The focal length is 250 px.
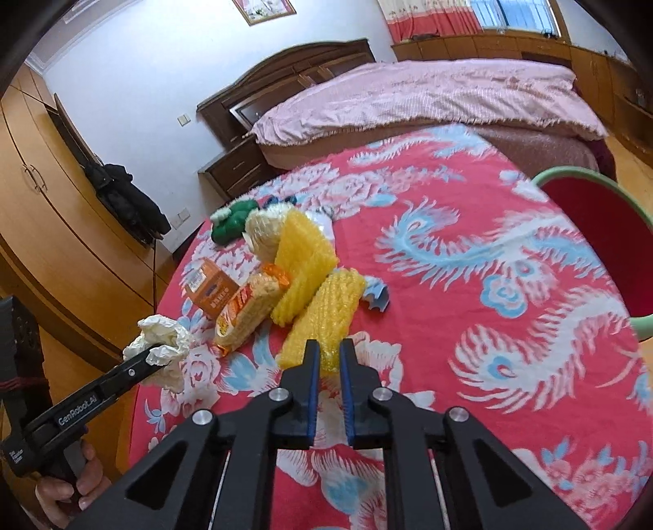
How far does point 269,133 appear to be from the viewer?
1.42 metres

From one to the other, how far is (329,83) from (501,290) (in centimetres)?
223.5

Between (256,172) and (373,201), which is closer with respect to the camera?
(373,201)

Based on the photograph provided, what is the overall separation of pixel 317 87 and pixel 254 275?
2.14 metres

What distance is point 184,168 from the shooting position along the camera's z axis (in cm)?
161.2

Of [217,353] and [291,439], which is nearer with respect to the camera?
[291,439]

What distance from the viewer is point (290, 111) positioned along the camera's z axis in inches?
56.02

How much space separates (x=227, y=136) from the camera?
1.69 meters

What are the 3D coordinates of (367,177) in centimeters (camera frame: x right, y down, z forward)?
(5.5, -14.5, 31.9)

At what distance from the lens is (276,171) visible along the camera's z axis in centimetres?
171.2

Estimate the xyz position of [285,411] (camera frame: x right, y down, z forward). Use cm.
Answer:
(-1.4, 4.2, 7.3)

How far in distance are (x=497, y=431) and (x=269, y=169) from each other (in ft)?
6.34

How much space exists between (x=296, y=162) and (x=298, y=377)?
60.86 inches

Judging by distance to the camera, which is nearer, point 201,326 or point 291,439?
point 291,439

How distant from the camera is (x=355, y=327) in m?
0.18

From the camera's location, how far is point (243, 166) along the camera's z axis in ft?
5.22

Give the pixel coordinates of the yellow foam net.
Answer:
[327, 316]

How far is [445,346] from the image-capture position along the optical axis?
14.4 centimetres
